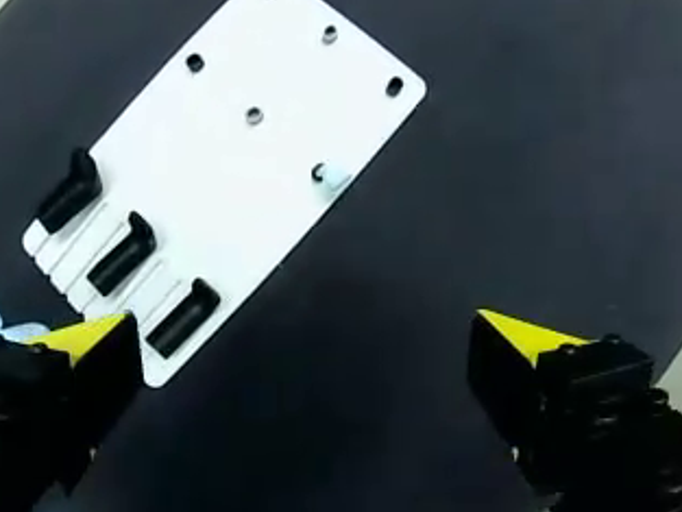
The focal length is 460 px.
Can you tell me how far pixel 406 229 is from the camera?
317 mm

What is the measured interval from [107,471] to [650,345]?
457 millimetres

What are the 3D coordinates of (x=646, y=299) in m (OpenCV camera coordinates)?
(0.255, 0.050, 0.328)

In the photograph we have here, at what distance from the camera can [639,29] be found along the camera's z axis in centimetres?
31.9

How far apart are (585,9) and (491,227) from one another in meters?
0.213

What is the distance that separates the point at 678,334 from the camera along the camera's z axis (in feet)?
1.090

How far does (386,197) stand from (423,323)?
0.304 ft

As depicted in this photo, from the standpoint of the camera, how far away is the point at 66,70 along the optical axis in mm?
301

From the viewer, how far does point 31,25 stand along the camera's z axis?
297 mm

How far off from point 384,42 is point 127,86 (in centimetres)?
19.8

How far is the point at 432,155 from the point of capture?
31.6cm

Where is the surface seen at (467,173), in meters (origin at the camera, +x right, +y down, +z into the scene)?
(0.090, -0.057, 0.317)

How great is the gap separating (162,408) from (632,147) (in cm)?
42.4

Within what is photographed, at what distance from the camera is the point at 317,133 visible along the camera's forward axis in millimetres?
308

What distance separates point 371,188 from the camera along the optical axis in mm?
314

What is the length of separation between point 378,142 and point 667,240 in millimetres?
269

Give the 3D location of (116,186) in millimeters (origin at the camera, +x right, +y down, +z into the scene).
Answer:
(-162, -45, 303)

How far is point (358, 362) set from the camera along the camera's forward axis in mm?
319
